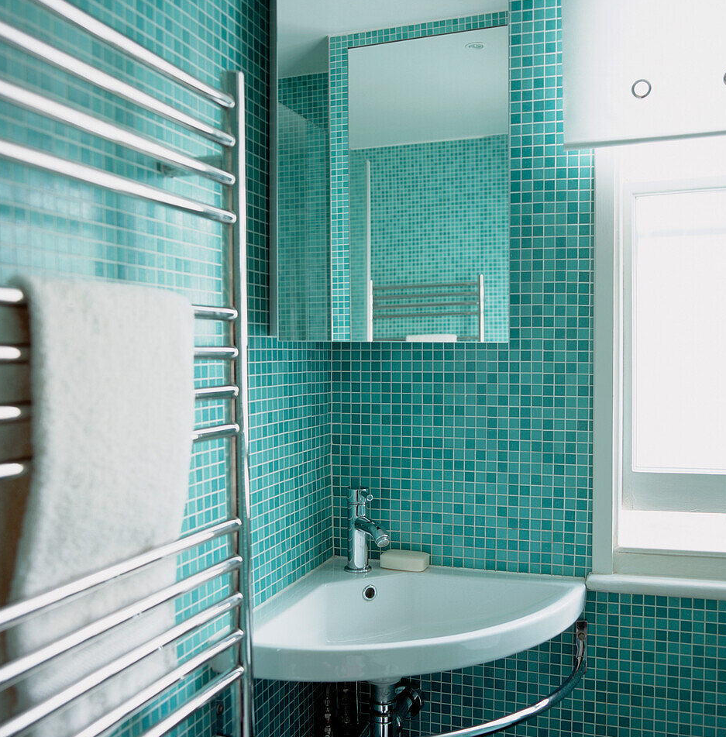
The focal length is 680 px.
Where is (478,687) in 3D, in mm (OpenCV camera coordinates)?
(273, 755, 1578)

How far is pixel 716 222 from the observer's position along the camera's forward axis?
154 cm

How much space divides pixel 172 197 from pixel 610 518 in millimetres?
1128

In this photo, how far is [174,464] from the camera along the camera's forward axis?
0.89 meters

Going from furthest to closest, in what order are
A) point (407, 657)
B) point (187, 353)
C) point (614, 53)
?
point (614, 53) → point (407, 657) → point (187, 353)

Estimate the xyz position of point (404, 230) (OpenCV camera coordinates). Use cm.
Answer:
(9, -30, 148)

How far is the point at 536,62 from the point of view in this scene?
1.51 m

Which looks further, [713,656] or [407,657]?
[713,656]

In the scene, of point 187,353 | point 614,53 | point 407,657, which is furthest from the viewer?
point 614,53

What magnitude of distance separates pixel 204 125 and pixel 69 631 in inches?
28.3

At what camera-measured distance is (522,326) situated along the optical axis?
1.55 meters

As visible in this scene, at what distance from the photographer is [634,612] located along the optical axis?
147 cm

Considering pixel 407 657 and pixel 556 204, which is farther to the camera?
pixel 556 204

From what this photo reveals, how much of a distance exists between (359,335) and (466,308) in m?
0.24

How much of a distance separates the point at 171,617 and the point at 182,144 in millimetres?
725

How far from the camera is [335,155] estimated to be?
149 centimetres

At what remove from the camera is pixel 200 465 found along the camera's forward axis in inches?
45.9

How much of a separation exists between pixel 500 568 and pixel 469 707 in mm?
342

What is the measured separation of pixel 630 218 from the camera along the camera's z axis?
1.57 meters

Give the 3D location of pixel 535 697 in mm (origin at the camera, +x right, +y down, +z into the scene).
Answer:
(398, 760, 1541)

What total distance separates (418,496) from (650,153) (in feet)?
3.18

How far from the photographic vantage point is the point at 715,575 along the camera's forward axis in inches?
57.2

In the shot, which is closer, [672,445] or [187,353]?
[187,353]
